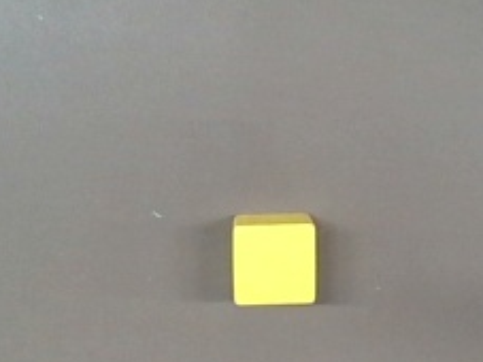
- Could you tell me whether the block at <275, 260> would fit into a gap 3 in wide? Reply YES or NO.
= YES
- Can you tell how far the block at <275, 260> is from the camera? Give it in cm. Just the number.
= 49.8
